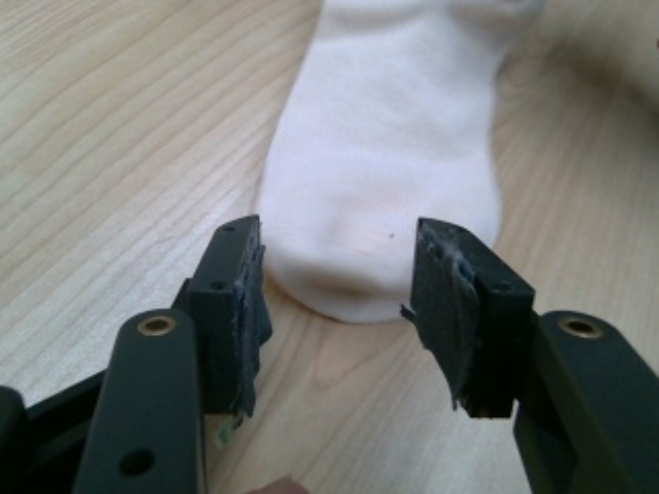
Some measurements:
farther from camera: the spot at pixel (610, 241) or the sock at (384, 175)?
The spot at pixel (610, 241)
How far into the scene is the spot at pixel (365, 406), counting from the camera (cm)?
Approx. 12.0 cm
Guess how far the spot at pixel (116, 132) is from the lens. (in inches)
Approx. 5.2 in
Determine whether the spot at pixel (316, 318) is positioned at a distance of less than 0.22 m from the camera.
Yes
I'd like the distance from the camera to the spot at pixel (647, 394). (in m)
Approx. 0.059 m
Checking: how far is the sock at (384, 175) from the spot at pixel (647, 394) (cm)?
Approx. 10.6 cm
